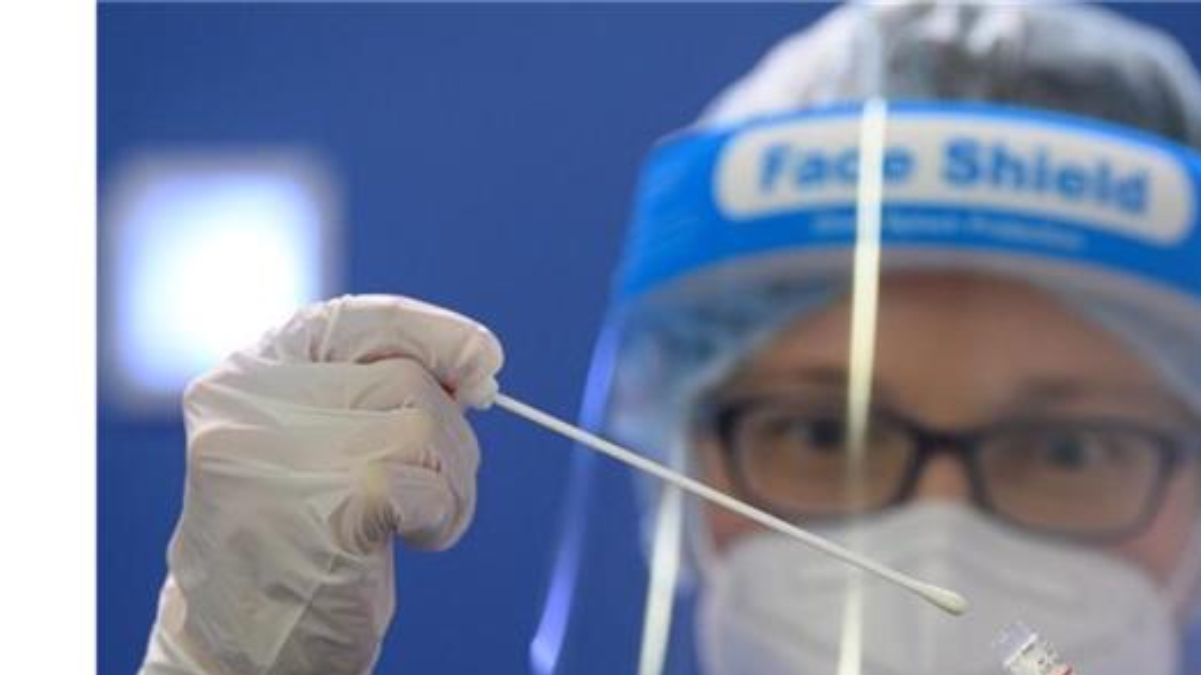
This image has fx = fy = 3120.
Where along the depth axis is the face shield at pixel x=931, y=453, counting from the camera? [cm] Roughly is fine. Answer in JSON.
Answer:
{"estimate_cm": 85}
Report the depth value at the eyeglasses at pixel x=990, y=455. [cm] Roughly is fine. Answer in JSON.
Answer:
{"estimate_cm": 85}
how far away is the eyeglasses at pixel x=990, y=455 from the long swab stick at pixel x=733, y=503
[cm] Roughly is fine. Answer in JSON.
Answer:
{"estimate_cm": 18}
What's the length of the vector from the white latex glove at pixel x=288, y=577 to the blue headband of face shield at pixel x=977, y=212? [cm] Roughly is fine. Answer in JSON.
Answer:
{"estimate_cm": 24}
